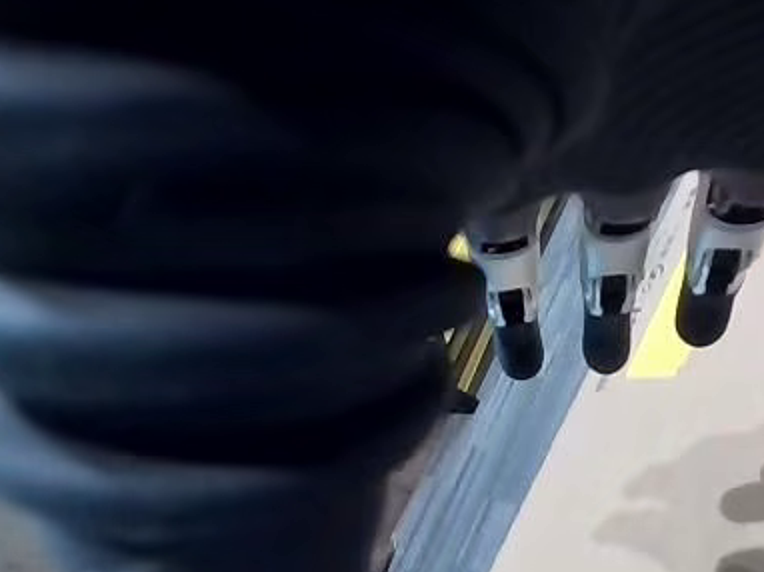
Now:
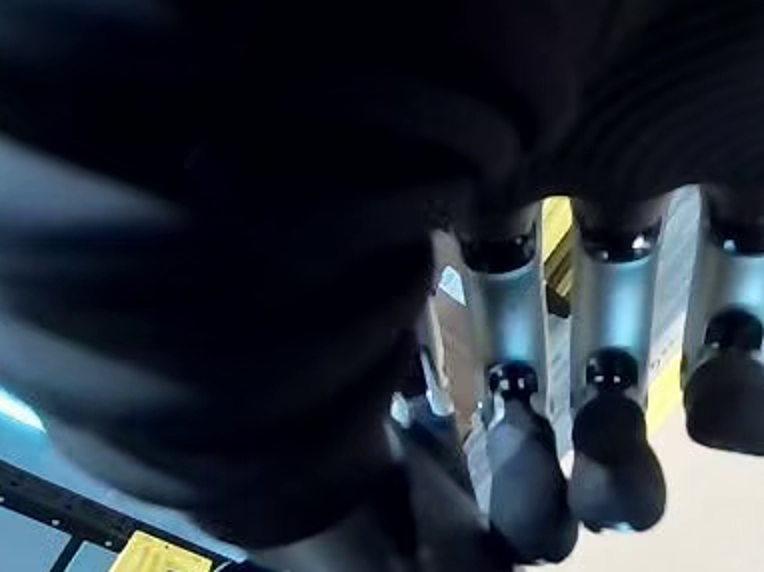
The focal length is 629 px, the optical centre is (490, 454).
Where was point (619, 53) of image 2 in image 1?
on the gripper
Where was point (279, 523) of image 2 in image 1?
on the gripper
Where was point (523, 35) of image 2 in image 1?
on the gripper
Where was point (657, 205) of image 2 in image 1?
on the gripper
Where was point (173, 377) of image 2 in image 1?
on the gripper
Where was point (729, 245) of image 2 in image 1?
on the gripper
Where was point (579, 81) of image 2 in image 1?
on the gripper
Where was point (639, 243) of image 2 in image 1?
on the gripper
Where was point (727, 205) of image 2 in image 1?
on the gripper
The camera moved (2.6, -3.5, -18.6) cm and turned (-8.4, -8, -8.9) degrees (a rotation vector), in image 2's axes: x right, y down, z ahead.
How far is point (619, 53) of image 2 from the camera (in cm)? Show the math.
Match in image 1: it moves with the camera, so can't triangulate
Depth: about 6.6 cm
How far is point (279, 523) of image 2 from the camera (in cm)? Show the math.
Match in image 1: it moves with the camera, so can't triangulate
Depth: about 8.1 cm
